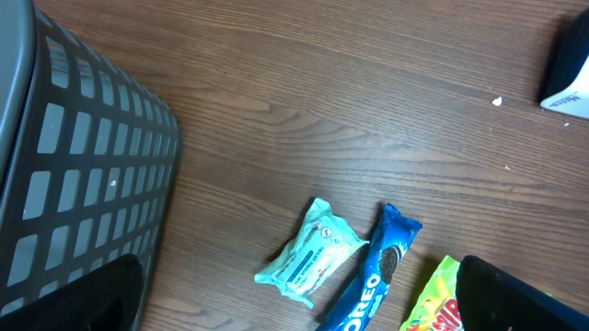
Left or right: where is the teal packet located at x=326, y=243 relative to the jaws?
It's right for the teal packet located at x=326, y=243.
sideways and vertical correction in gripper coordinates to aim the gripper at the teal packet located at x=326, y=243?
The gripper should go 1.4 in to the right and 6.6 in down.
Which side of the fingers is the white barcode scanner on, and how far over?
11.8 in to the right or so.
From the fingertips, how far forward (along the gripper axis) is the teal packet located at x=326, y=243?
Around 8.3 in forward.
